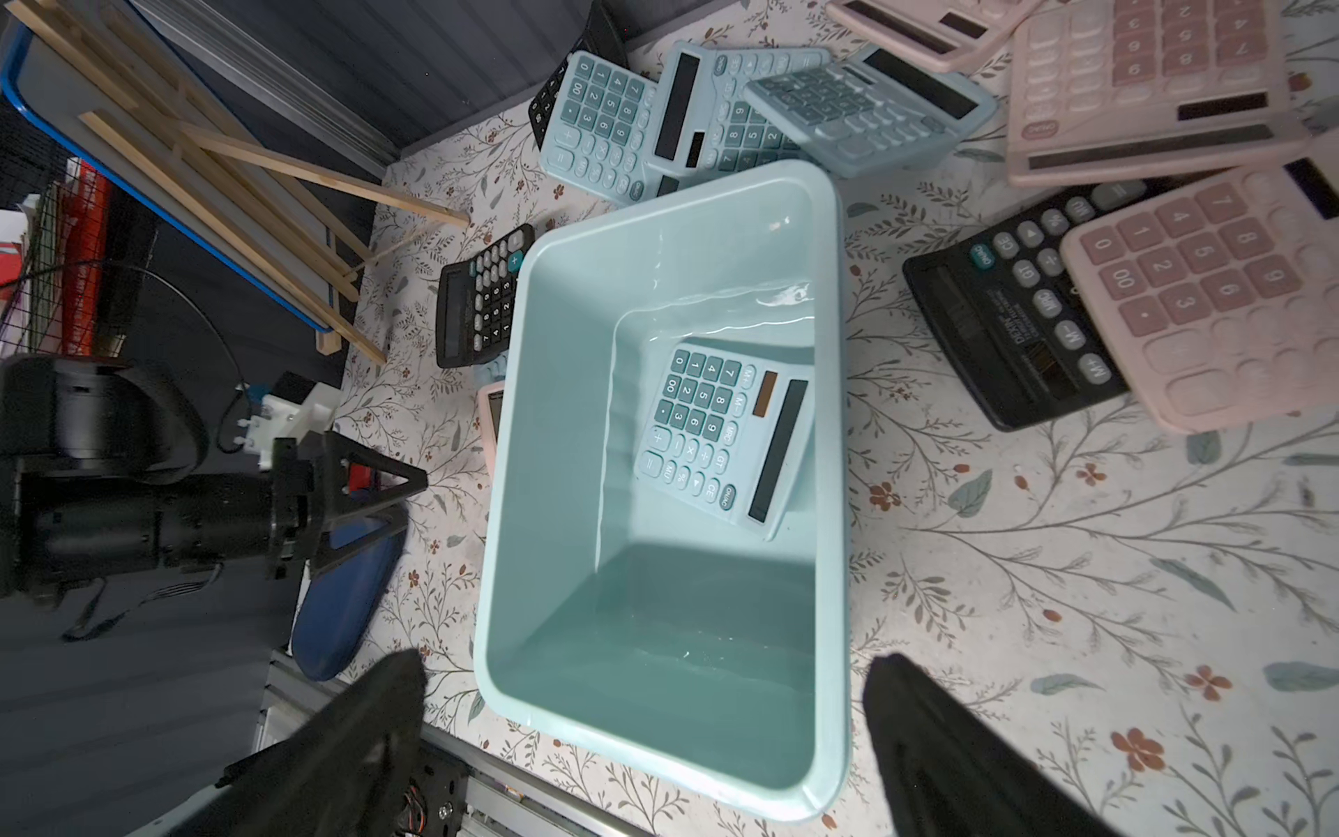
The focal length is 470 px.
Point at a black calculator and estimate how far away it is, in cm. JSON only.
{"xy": [992, 289], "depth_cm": 29.9}
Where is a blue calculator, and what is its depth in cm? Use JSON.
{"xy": [867, 111], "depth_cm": 34.0}
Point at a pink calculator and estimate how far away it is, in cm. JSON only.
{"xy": [1151, 85], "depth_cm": 28.7}
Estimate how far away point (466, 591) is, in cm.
50.6
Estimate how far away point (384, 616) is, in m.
0.56
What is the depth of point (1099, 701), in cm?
25.9
